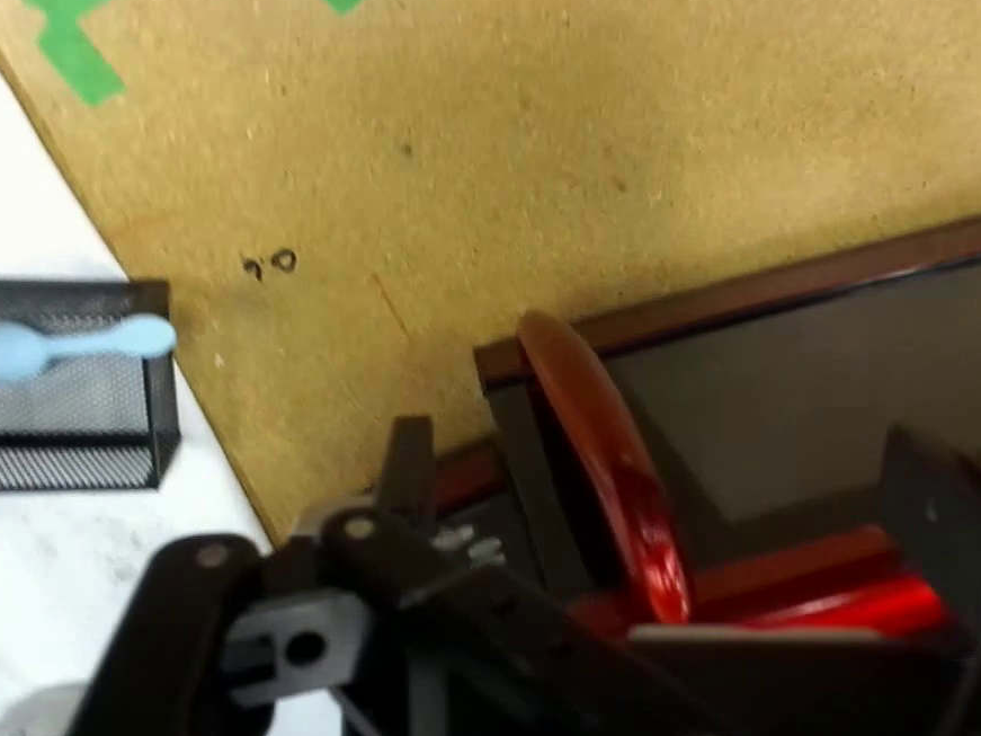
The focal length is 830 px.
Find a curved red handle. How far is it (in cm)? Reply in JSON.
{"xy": [590, 409], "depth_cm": 32.3}
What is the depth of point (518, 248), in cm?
48.6
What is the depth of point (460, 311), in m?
0.49
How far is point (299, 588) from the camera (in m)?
0.11
